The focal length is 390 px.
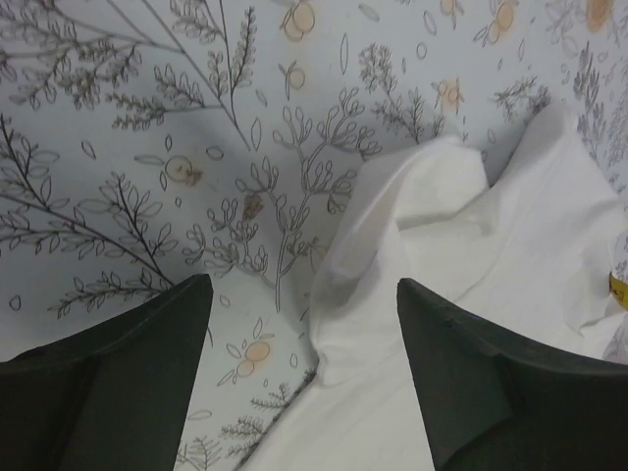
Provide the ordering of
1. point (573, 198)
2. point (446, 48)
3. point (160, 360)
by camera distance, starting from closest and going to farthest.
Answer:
point (160, 360)
point (446, 48)
point (573, 198)

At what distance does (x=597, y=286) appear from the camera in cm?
39.0

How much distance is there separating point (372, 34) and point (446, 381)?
0.427ft

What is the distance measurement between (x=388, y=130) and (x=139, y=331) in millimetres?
134

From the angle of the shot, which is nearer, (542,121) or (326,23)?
(326,23)

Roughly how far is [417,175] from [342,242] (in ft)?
0.144

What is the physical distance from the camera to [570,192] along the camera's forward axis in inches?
11.23

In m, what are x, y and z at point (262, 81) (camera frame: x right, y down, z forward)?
(-0.016, -0.056, 0.136)

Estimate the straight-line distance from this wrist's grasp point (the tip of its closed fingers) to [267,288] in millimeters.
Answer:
27

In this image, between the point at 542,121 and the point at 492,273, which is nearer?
the point at 542,121

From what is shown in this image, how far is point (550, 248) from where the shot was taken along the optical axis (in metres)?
0.303

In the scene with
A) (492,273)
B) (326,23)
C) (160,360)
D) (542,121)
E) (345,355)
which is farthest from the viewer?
(492,273)

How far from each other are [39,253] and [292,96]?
10.1 cm

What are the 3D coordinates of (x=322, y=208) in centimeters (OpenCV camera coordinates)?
(0.7, -1.3, 17.0)

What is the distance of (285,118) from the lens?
14.6cm

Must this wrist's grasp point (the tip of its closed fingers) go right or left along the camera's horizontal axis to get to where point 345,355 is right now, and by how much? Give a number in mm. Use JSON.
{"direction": "right", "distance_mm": 22}

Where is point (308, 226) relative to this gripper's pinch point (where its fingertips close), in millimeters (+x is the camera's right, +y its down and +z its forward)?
(2, -24, 20)

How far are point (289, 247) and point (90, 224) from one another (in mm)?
78

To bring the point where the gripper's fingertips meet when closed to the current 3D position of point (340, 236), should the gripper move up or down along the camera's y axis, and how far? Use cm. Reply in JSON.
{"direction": "up", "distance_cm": 1.9}

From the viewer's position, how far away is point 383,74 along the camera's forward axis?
16.2 cm

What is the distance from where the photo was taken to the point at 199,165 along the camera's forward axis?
0.135 metres

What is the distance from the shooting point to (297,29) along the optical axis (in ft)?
0.446

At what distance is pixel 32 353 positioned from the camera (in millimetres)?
74

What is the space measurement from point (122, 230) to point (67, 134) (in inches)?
1.33

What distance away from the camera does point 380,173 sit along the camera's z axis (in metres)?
0.161

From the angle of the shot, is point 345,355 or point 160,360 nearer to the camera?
point 160,360

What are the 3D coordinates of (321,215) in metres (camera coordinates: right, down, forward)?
(0.007, -0.011, 0.171)
